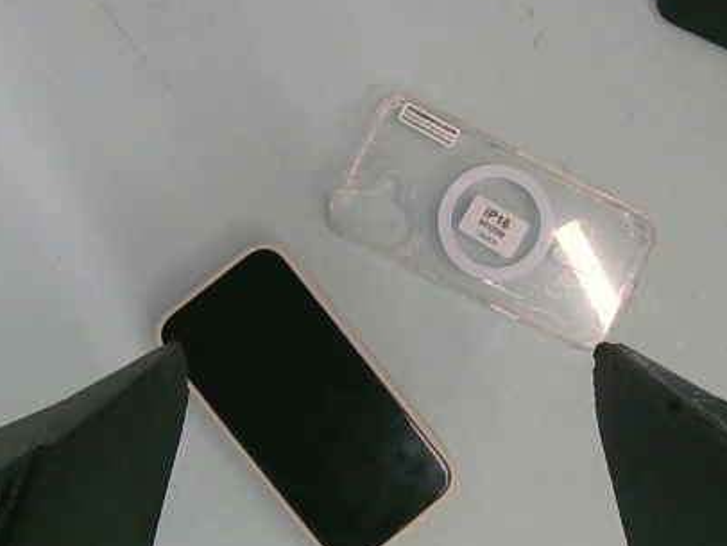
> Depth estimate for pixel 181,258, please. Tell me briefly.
Depth: 13.5 in.
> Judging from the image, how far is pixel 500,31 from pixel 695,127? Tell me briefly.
~4.4 in
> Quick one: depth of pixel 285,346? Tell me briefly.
Depth: 13.0 in.
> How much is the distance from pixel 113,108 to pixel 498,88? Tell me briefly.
That's roughly 7.5 in.
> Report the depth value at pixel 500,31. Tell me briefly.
Looks like 13.7 in.
